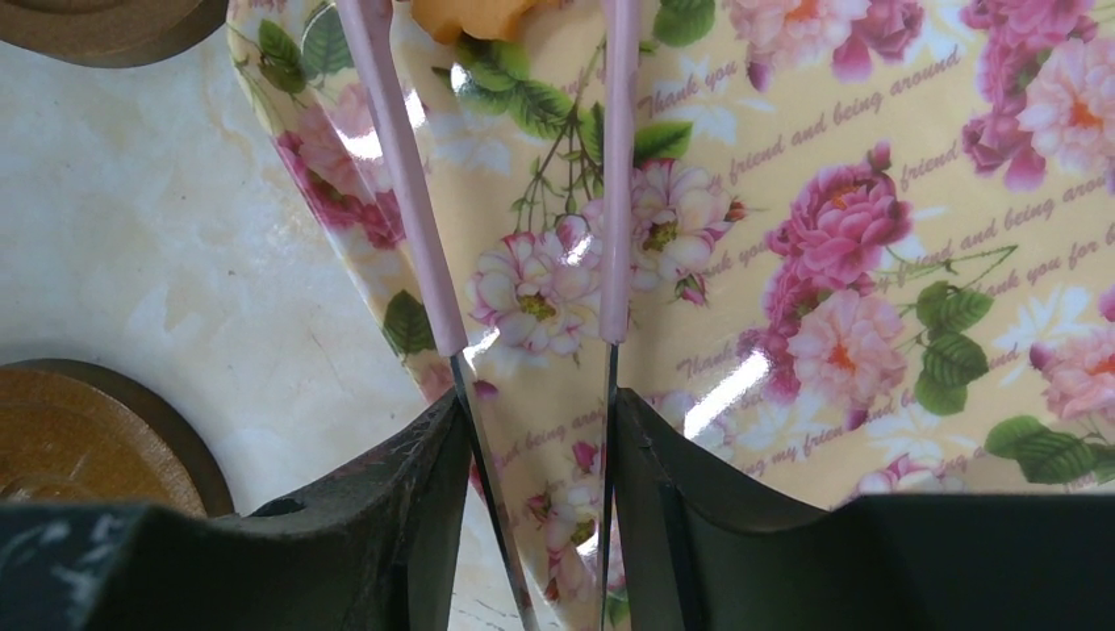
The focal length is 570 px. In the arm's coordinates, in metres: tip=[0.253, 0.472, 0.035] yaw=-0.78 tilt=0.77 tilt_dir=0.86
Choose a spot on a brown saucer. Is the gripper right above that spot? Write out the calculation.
Brown saucer: at (99, 443)
Going straight down, the gripper lands at: (546, 387)
Error right in the image ≈ -0.134 m
Error up in the image ≈ -0.019 m
Image right, in the arm's axes = (cos(yaw), sin(yaw)) = (cos(-0.78), sin(-0.78)) = (0.711, -0.703)
Image up, in the arm's axes = (-sin(yaw), cos(yaw)) = (0.703, 0.711)
Move = error right · image right + error up · image up = -0.134 · (0.711, -0.703) + (-0.019) · (0.703, 0.711) = (-0.109, 0.081) m
Target = tip + move = (0.253, 0.472) + (-0.109, 0.081) = (0.144, 0.553) m
Length of the move = √((-0.109)² + 0.081²) = 0.136 m
Lined up (within 0.02 m)? 0.136 ≥ 0.02, so no
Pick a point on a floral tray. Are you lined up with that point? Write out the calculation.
Floral tray: at (869, 347)
Going straight down, the gripper lands at: (546, 387)
Error right in the image ≈ 0.088 m
Error up in the image ≈ 0.014 m
Image right, in the arm's axes = (cos(yaw), sin(yaw)) = (cos(-0.78), sin(-0.78)) = (0.711, -0.703)
Image up, in the arm's axes = (-sin(yaw), cos(yaw)) = (0.703, 0.711)
Move = error right · image right + error up · image up = 0.088 · (0.711, -0.703) + 0.014 · (0.703, 0.711) = (0.072, -0.052) m
Target = tip + move = (0.253, 0.472) + (0.072, -0.052) = (0.325, 0.420) m
Length of the move = √(0.072² + (-0.052)²) = 0.089 m
Lined up (within 0.02 m)? 0.089 ≥ 0.02, so no
